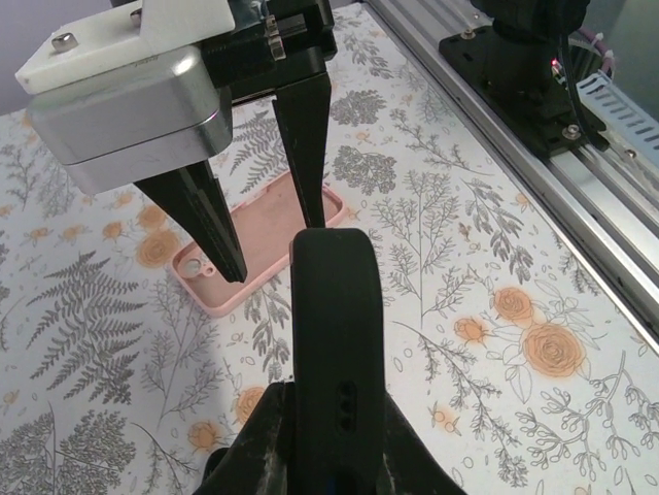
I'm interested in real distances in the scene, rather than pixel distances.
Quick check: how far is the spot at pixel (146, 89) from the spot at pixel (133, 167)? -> 0.020 meters
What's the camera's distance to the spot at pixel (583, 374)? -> 0.302 meters
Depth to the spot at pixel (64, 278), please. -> 0.392 meters
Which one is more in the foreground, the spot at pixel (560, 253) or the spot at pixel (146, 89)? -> the spot at pixel (146, 89)
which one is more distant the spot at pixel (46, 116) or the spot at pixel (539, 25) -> the spot at pixel (539, 25)
